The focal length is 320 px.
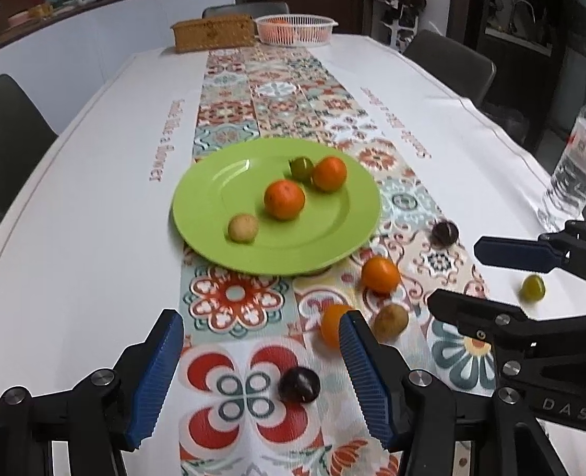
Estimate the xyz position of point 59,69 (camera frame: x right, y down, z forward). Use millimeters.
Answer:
(-1082, -805, 1060)

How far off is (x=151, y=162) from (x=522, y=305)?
19.39 inches

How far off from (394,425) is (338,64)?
0.837 m

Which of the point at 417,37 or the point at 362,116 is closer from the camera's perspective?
the point at 362,116

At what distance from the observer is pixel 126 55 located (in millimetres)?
1541

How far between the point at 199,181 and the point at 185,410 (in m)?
0.245

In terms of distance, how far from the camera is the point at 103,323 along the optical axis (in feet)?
0.792

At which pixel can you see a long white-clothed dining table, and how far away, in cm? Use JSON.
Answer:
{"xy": [67, 256], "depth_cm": 29.1}

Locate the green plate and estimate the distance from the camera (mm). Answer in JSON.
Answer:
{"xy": [213, 188], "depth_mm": 353}

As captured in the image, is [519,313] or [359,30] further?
[359,30]

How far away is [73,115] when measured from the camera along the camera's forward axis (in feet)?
4.042

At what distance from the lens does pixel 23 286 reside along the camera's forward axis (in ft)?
0.846

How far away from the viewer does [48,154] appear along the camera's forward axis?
0.446 metres

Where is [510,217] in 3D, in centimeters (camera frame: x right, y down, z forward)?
(28.8, -2.6, 35.2)

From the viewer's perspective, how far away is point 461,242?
0.319 metres

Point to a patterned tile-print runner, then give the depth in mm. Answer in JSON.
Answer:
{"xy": [265, 99], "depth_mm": 554}

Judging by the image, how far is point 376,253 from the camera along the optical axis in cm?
30.6

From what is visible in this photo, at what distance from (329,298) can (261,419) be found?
0.116 m

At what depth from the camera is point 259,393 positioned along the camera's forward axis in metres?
0.212

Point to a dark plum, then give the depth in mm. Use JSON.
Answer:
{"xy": [299, 384], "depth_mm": 198}

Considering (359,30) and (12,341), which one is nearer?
(12,341)
